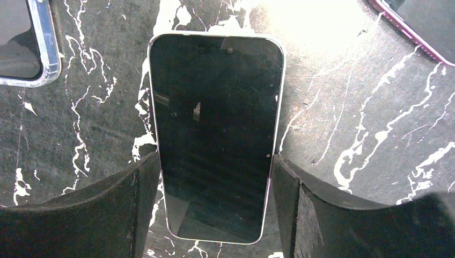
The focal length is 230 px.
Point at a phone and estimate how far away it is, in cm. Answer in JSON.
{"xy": [217, 72], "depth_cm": 12.1}
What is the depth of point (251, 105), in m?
0.128
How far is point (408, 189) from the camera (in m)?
0.159
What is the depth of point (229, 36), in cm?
11.4
